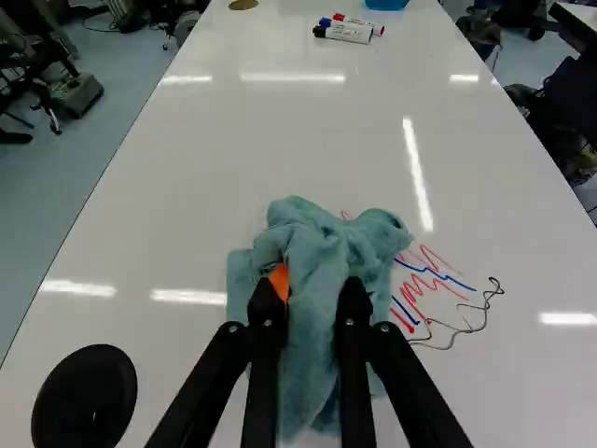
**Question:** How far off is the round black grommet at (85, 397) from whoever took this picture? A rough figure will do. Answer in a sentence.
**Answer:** From where the picture was taken, the round black grommet at (85, 397) is about 17 centimeters away.

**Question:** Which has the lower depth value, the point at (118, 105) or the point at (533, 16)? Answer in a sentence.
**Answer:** Looking at the point at (118, 105) and the point at (533, 16), what sits nearer the lens is the point at (118, 105).

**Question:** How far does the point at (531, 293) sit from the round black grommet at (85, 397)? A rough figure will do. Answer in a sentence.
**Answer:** The round black grommet at (85, 397) and the point at (531, 293) are 40 centimeters apart.

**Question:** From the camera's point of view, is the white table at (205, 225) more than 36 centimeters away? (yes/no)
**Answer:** No.

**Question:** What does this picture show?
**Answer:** A black gripper is holding a teal cloth on a glossy white table with marker scribbles on it.

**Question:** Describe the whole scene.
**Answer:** A long, shiny white surface fills most of the view, with a bluish-green cloth between two dark gripper fingers and red, blue and black scribbles beside it. A few markers lie together at the far end near a blue object. Chairs and other dark items are partly visible on the floor around it.

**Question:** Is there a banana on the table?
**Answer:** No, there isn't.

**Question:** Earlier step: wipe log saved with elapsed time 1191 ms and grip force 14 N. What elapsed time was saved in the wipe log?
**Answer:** 1191 ms

